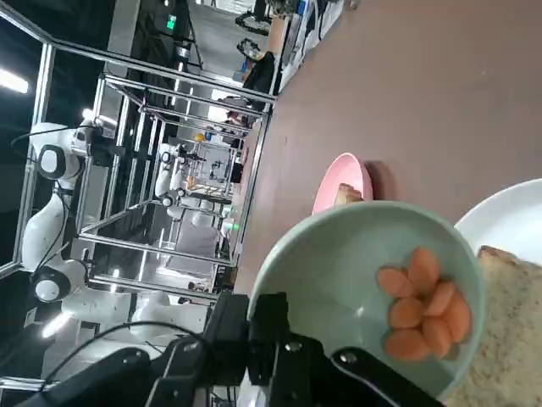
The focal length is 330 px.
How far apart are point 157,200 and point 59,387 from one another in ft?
13.48

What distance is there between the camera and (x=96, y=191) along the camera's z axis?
3365mm

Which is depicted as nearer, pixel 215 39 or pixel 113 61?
pixel 113 61

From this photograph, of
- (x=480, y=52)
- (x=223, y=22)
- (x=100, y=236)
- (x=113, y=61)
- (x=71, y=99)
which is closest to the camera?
(x=480, y=52)

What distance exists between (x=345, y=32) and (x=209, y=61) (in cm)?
551.0

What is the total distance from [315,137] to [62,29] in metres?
4.53

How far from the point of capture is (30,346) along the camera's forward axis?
4299 millimetres

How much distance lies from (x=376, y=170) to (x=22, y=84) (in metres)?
3.38

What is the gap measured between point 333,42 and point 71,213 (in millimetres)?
1007

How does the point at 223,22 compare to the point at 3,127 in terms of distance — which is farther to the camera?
the point at 223,22

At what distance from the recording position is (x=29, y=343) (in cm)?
427.6

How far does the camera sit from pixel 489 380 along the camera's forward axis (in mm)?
179

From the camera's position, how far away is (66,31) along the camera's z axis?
13.008 feet

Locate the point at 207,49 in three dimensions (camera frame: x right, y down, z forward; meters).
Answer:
(-1.135, -2.679, 5.550)

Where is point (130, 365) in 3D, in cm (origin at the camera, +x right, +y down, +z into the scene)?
(-4.1, 4.5, 9.2)

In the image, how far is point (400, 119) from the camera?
39.5 centimetres

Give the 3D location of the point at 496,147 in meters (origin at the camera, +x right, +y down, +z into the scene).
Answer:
(0.165, -0.044, 0.240)

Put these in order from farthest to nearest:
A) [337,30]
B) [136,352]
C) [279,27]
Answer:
[279,27] → [337,30] → [136,352]

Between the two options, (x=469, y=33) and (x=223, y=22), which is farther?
(x=223, y=22)

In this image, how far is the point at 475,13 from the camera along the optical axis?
0.972 ft

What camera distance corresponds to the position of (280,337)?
0.341ft

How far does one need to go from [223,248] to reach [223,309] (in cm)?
389.9

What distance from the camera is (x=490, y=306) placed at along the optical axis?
18.8 cm
